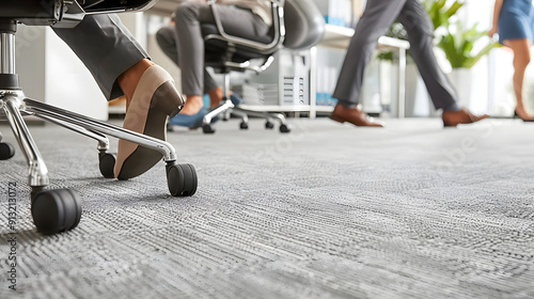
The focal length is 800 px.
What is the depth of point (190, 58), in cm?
307.3
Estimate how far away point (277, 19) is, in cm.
324.7
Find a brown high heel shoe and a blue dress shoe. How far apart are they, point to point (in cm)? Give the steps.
Brown high heel shoe: pixel (147, 121), depth ≈ 172.1 cm
Blue dress shoe: pixel (188, 120), depth ≈ 325.3 cm
Difference across the image ≈ 8.6 cm
Depth difference = 325.3 - 172.1 = 153.2 cm
Total distance = sqrt(difference across the image^2 + depth difference^2) = sqrt(8.6^2 + 153.2^2) = 153.4 cm
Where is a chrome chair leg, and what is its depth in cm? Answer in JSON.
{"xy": [100, 127], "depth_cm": 163.1}
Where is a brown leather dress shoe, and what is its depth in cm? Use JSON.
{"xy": [352, 116], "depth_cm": 332.6}
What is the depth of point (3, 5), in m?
1.538
